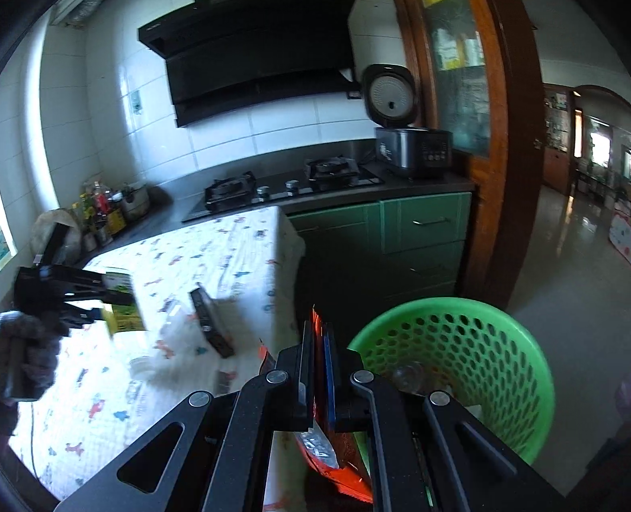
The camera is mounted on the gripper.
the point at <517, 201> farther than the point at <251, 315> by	0.372 metres
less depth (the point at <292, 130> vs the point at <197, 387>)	the point at <197, 387>
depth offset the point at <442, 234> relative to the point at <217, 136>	-0.203 metres
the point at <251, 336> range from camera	0.291 metres
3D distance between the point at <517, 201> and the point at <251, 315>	0.987 metres
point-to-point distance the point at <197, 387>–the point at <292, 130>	1.181 metres
